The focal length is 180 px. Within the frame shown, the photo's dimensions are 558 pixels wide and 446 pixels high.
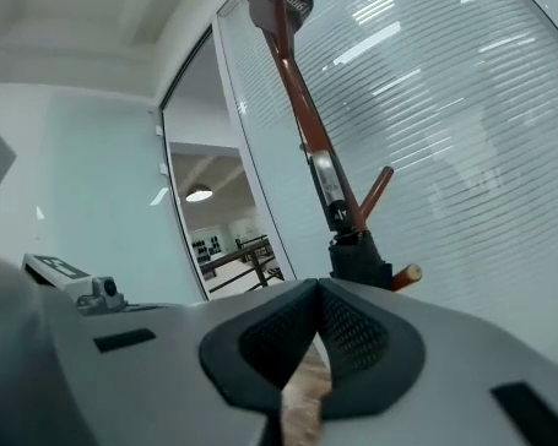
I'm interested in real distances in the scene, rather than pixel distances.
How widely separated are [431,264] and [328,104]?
0.519 meters

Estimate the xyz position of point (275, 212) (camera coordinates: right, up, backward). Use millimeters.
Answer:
(-13, 36, -648)

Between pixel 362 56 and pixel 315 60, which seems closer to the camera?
pixel 362 56

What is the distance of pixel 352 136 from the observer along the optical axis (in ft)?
1.396

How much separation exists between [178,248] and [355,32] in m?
1.532

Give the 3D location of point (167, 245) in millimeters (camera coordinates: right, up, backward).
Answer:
(-784, -175, -1263)

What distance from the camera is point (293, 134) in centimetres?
53.7

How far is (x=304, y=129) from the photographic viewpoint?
0.746ft

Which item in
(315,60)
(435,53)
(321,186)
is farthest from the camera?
(315,60)

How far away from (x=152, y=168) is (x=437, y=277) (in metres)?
1.704

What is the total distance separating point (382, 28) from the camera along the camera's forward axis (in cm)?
27.6

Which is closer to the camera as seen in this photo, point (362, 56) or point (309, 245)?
point (362, 56)

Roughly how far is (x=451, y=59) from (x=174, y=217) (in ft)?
5.427

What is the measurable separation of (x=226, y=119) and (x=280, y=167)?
1.836 meters

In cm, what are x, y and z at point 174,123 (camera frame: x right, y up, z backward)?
(-103.9, 90.6, -155.0)

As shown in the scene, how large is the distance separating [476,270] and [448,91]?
43.7 centimetres

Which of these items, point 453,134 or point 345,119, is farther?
point 345,119

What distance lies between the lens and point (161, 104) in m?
1.299

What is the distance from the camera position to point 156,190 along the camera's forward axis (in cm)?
126.7

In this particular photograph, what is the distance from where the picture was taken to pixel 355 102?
0.394 metres

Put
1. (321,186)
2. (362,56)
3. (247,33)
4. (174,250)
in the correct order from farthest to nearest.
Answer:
1. (174,250)
2. (247,33)
3. (362,56)
4. (321,186)

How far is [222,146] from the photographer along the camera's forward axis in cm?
196.3

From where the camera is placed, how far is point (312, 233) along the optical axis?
0.571 m
